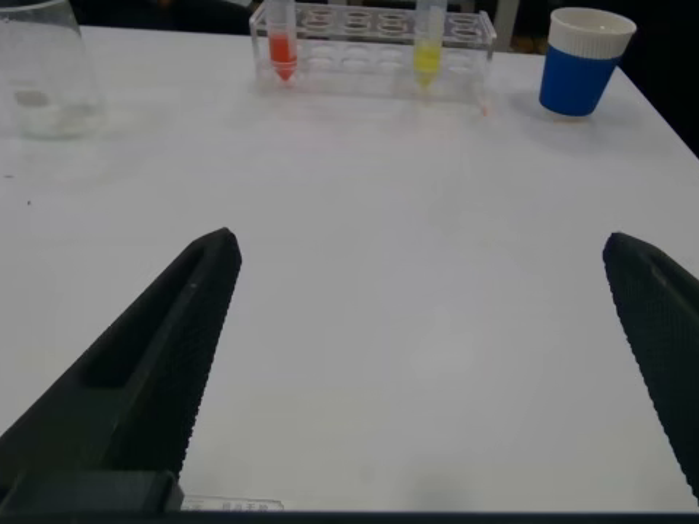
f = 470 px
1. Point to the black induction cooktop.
Not in the image.
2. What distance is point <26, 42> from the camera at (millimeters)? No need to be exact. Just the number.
386
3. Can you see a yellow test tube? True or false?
True.
